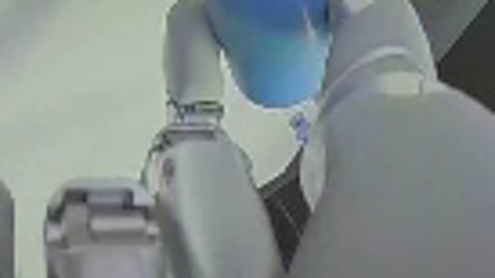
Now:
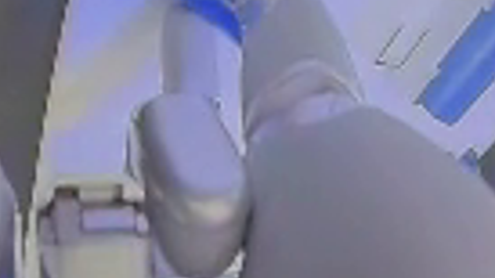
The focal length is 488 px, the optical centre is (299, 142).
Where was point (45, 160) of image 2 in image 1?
out of view
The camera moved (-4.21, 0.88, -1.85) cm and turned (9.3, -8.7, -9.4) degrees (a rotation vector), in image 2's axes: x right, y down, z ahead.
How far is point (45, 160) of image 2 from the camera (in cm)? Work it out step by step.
In image 1: out of view, so can't triangulate
Depth ≈ 15.0 cm
